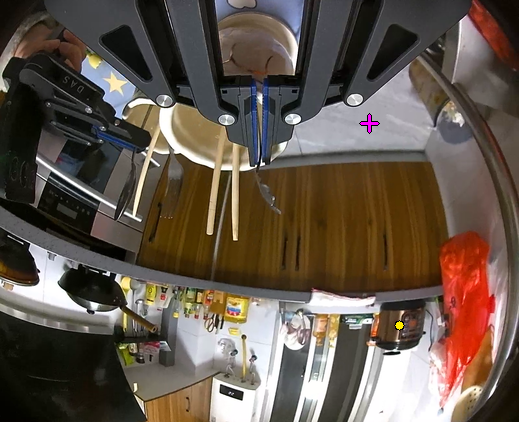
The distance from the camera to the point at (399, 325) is 636 mm.
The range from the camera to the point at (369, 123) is 808 mm.
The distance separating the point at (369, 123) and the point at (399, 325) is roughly 988 mm.
